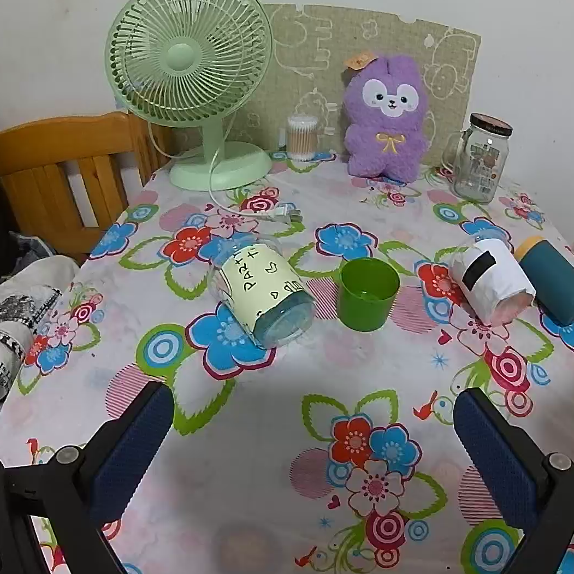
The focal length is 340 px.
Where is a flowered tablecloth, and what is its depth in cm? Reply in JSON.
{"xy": [253, 453], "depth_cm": 21.8}
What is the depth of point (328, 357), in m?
0.283
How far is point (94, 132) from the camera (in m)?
0.527
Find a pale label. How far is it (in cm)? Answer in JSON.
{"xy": [264, 295], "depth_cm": 24.6}
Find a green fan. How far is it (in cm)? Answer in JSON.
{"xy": [191, 82], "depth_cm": 33.3}
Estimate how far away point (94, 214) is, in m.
0.674
